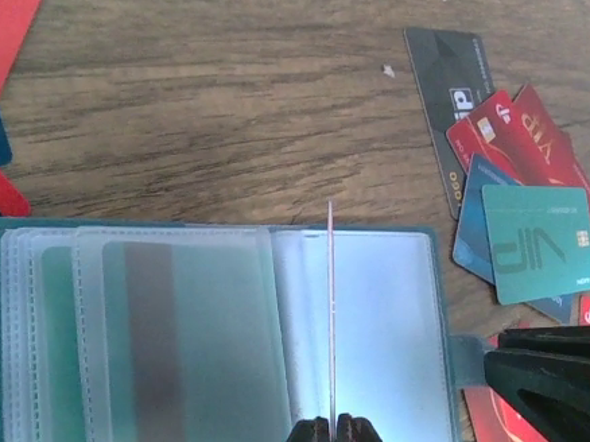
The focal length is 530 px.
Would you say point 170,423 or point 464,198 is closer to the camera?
point 170,423

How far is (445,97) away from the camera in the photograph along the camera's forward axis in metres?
0.234

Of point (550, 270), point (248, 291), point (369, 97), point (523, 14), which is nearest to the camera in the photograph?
point (248, 291)

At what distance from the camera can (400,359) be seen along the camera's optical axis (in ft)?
0.578

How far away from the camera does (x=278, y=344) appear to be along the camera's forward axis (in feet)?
0.493

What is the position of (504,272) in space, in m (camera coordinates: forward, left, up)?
(0.228, -0.093, -0.023)

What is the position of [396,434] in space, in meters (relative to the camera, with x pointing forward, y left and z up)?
(0.169, -0.034, -0.071)

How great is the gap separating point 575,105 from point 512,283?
0.133m

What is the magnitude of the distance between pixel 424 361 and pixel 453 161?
92mm

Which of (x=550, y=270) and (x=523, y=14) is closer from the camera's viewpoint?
(x=550, y=270)

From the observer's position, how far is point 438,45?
0.239 metres

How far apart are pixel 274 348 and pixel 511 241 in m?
0.138

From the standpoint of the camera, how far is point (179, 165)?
0.526 ft

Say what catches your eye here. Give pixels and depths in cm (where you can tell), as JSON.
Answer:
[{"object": "red card", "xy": [332, 307]}, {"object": "wooden table", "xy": [231, 64], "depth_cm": 17.8}]

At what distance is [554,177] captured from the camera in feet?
0.876

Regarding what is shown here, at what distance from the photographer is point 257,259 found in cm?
15.2

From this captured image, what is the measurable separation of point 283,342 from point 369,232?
5.2 cm

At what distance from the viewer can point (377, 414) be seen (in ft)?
0.547
